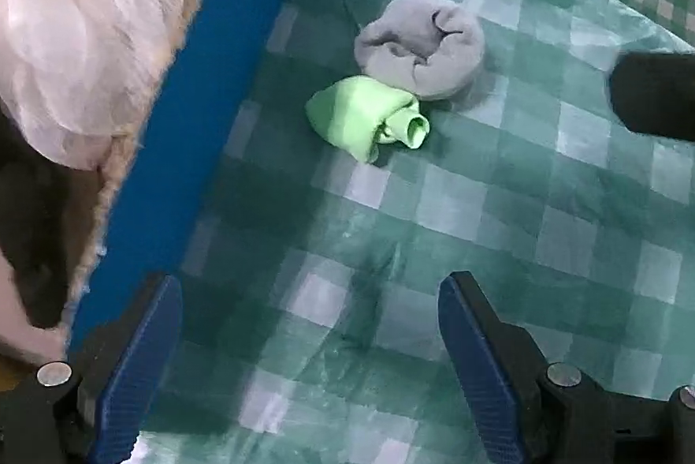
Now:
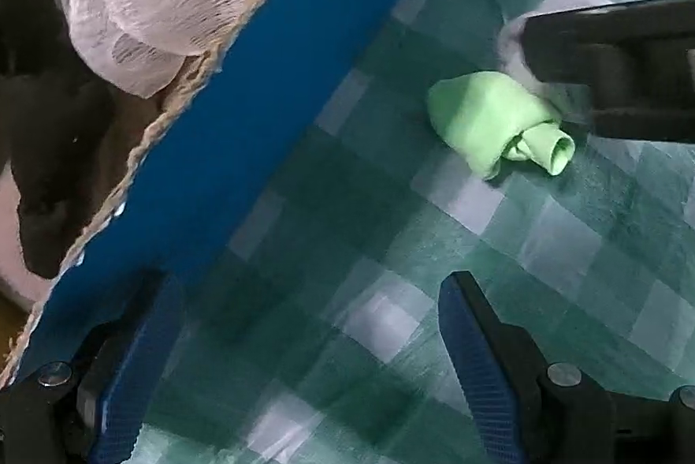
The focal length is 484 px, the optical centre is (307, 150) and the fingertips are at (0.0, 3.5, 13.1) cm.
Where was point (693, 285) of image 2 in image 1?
[584, 201]
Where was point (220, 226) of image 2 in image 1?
[171, 254]
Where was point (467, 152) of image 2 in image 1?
[348, 146]
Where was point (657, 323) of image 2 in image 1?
[558, 243]
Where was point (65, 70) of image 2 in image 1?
[23, 162]
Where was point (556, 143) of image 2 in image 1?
[409, 123]
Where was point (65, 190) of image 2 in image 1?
[43, 253]
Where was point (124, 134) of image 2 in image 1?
[79, 200]
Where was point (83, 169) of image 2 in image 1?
[55, 233]
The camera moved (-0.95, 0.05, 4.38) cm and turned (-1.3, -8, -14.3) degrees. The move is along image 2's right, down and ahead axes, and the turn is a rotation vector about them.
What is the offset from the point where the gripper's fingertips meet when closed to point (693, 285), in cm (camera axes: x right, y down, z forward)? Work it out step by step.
Same point in image 1: (584, 201)
Lens distortion: too large to triangulate
Depth by eye ≈ 16.2 cm
Right of the camera ≈ 17.6 cm
Down from the camera ≈ 6.1 cm
From the fingertips = (right, down, depth) - fingertips = (17.6, 6.1, 16.2) - (0.0, 3.5, 13.1) = (17.6, 2.6, 3.1) cm
Between the fingers? no
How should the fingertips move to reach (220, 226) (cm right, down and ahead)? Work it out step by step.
Same point in image 1: (171, 254)
Lens distortion: too large to triangulate
Depth by eye ≈ 15.5 cm
Right of the camera = (x - centre x) * depth / focal length = (220 - 307) * 15.5 / 484 = -2.8 cm
Down from the camera = (y - centre y) * depth / focal length = (226 - 150) * 15.5 / 484 = 2.4 cm
From the fingertips = (right, down, depth) - fingertips = (-2.8, 2.4, 15.5) - (0.0, 3.5, 13.1) = (-2.8, -1.1, 2.4) cm
Between the fingers? no
